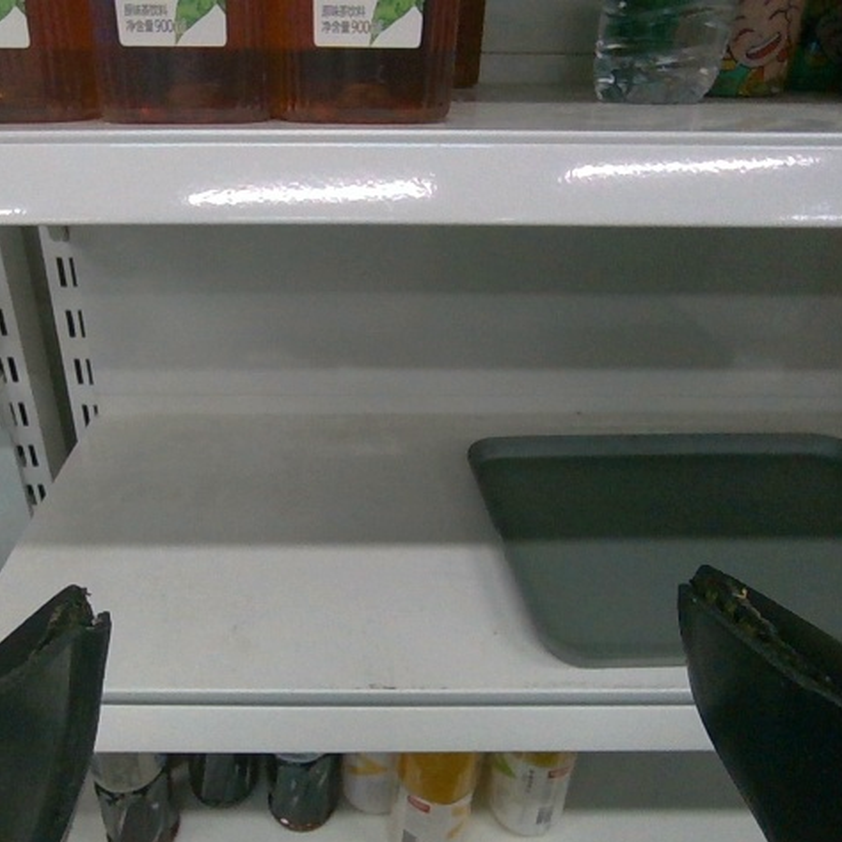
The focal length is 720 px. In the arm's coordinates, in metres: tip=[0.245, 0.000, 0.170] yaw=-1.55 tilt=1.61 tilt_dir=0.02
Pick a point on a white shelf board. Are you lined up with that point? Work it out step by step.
White shelf board: pixel (519, 155)
Spot straight below the gripper: below the image
Offset right in the image ≈ 0.059 m
Offset up in the image ≈ 0.187 m
Image right, in the arm's axes = (cos(yaw), sin(yaw)) = (cos(-1.55), sin(-1.55)) = (0.021, -1.000)
Image up, in the arm's axes = (-sin(yaw), cos(yaw)) = (1.000, 0.021)
Move = offset right × image right + offset up × image up = 0.059 × (0.021, -1.000) + 0.187 × (1.000, 0.021) = (0.188, -0.055) m
New position = tip + move = (0.245, 0.000) + (0.188, -0.055) = (0.433, -0.055) m
Length of the move = √(0.188² + (-0.055)²) = 0.196 m
Lined up (within 0.02 m)? 0.196 ≥ 0.02, so no
